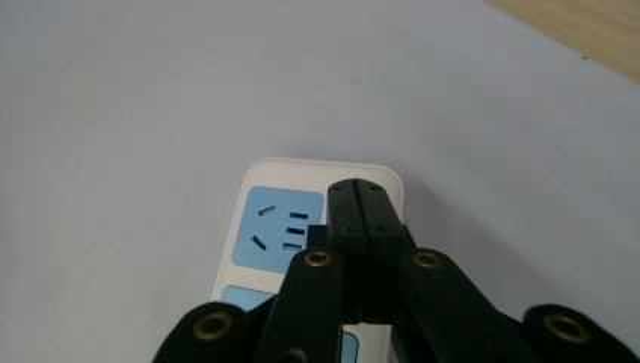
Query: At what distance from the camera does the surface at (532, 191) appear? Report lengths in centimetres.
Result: 14.6 centimetres
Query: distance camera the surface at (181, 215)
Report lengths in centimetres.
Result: 18.4 centimetres
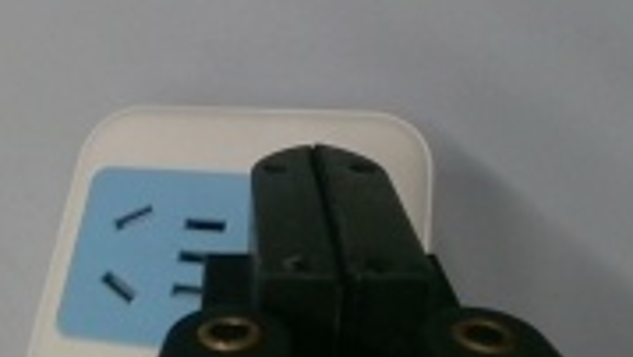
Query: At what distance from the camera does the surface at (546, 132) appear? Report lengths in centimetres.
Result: 17.4 centimetres
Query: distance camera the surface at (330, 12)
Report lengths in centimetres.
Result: 19.4 centimetres
